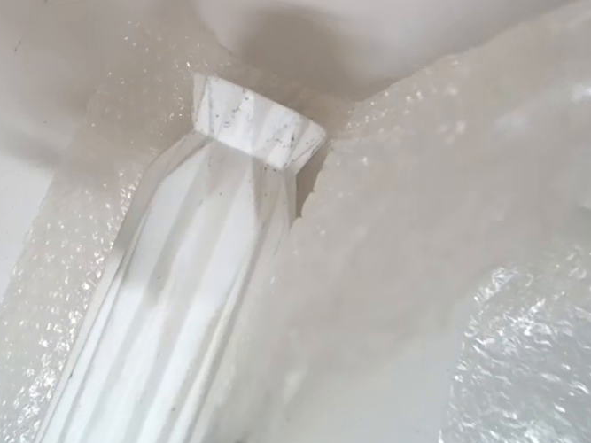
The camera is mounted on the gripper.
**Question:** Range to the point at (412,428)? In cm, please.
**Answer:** I'd estimate 29.2cm.

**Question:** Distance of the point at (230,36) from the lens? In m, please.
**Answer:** Looks like 0.334m.

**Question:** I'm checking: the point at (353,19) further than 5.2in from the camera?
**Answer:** yes

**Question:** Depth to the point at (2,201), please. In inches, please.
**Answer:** The depth is 14.9in.

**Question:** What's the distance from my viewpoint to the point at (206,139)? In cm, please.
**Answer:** I'd estimate 29.1cm.

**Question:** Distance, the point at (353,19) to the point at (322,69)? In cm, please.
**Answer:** About 3.0cm apart.

